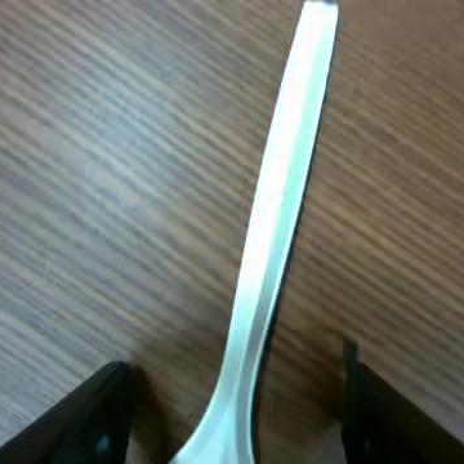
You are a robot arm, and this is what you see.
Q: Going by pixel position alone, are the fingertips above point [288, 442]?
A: yes
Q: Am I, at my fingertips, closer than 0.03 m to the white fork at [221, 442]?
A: yes
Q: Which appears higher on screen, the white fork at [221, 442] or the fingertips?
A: the fingertips
